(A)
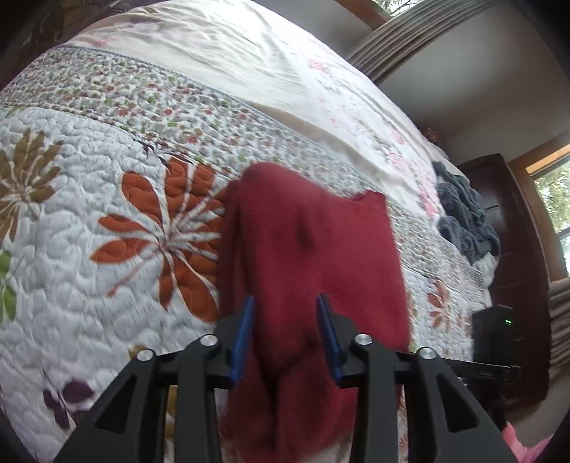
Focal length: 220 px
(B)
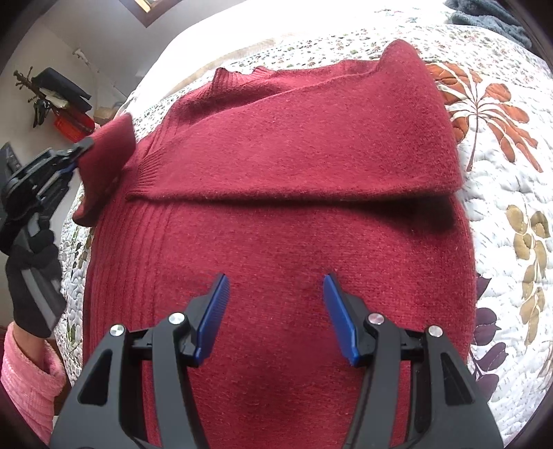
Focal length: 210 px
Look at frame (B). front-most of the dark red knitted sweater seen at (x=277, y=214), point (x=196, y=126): dark red knitted sweater seen at (x=277, y=214)
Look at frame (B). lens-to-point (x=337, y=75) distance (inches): 7.6
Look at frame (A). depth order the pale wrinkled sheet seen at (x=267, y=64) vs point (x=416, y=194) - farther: point (x=416, y=194)
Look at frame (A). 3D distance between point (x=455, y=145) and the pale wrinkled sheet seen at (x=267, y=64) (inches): 77.4
